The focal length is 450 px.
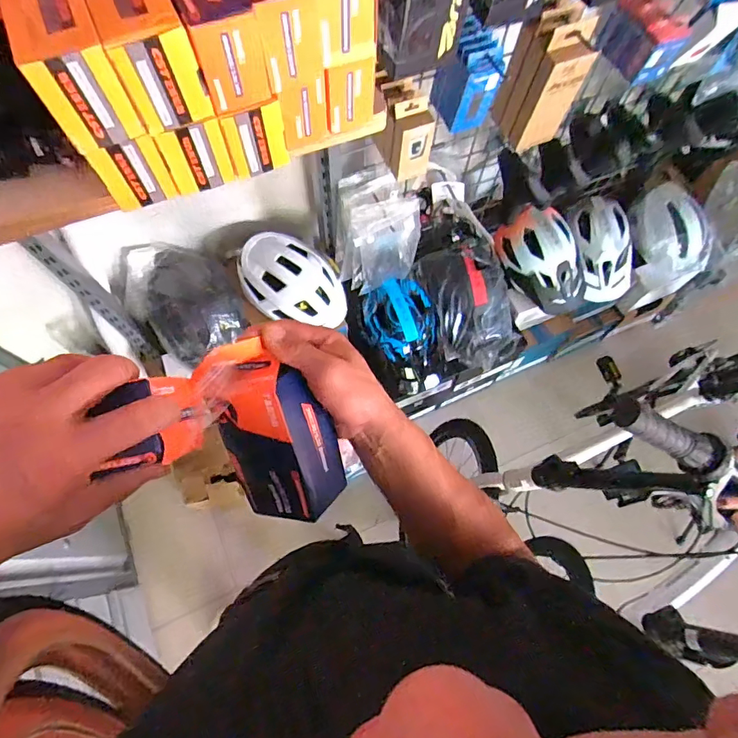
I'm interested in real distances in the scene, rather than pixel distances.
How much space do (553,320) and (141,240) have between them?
111.4 cm

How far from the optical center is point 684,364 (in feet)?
4.374

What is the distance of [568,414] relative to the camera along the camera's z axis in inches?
59.45

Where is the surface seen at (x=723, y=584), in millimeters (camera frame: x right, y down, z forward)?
(652, 397, 831)

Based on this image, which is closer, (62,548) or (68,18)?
(68,18)

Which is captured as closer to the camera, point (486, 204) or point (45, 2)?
point (45, 2)

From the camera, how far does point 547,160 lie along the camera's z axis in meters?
1.042

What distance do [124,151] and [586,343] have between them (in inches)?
57.61

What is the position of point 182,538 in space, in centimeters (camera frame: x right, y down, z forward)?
(-56.3, 51.2, 136.4)

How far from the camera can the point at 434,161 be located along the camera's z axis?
989 mm

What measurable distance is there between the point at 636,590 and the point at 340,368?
91.3cm

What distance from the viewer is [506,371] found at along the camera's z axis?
5.116 feet

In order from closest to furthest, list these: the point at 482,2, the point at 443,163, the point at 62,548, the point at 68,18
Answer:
the point at 68,18 < the point at 482,2 < the point at 443,163 < the point at 62,548

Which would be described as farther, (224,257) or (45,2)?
(224,257)

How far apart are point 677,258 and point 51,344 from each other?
1.795 metres

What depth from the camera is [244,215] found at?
113.8 centimetres

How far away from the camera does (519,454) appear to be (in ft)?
5.399

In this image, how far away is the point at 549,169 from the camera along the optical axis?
105.7cm

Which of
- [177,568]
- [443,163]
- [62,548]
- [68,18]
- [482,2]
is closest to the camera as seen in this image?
[68,18]

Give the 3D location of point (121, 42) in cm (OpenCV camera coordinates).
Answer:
(-18.3, -24.2, 33.4)

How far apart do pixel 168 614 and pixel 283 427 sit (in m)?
1.279

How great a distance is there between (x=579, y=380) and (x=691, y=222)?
55.2 centimetres

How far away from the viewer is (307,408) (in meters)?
0.389
